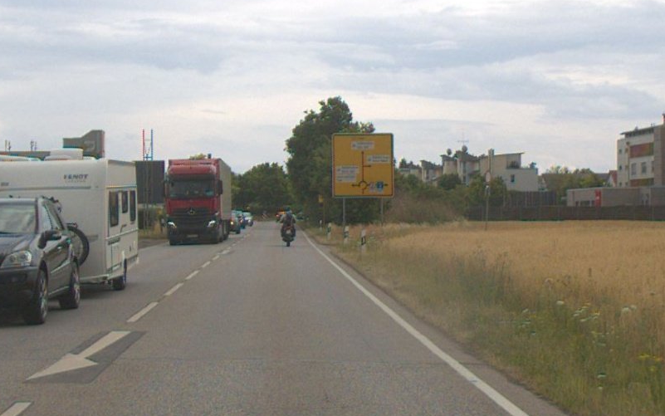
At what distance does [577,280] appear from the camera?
17692 mm

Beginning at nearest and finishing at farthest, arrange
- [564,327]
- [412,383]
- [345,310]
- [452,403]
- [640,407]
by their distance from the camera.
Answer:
[640,407] → [452,403] → [412,383] → [564,327] → [345,310]

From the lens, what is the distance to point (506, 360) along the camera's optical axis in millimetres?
13719

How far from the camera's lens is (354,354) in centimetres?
1440

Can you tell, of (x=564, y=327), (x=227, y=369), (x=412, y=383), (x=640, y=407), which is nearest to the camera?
(x=640, y=407)

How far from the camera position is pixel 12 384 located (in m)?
11.7

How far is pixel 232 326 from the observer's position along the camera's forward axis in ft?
58.5

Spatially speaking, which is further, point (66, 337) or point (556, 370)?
point (66, 337)

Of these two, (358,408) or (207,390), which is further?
(207,390)

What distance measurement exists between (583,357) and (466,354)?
170 centimetres

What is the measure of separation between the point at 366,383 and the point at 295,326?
5963 mm

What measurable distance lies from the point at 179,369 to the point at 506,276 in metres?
8.99

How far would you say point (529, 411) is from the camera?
1045 cm

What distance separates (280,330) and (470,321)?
2.54 m

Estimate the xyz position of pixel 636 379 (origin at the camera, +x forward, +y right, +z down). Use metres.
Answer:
(11.71, 2.63, 1.41)

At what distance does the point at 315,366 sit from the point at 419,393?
2.07 meters

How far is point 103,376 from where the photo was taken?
39.8ft

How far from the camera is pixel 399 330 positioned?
17551 millimetres

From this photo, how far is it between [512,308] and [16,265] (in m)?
6.97

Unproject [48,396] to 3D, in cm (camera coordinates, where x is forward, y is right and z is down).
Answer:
(1085, -231, 146)

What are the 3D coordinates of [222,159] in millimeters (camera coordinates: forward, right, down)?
(67545, -5541, -2339)

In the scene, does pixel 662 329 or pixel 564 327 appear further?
pixel 564 327

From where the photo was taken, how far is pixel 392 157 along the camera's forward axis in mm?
77159
